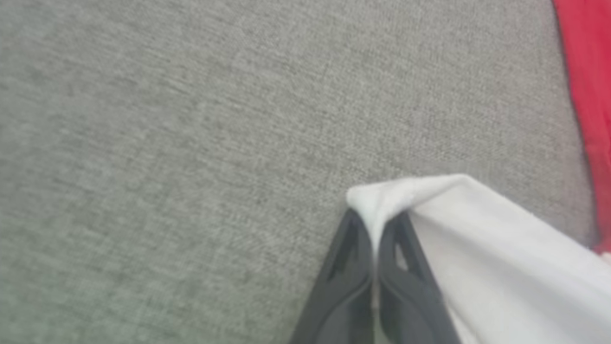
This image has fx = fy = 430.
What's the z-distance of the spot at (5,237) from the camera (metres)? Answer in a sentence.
The spot at (5,237) appears at a camera distance of 0.093 metres.
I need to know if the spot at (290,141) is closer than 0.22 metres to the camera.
yes
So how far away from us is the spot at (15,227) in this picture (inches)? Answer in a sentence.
The estimated depth of the spot at (15,227) from the camera is 3.7 inches.
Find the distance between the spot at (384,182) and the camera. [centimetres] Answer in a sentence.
The distance between the lens and the spot at (384,182) is 11.0 centimetres.
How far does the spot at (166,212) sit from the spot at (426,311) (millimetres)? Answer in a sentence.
The segment joining the spot at (426,311) and the spot at (166,212) has a length of 61 millimetres.
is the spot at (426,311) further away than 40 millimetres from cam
yes
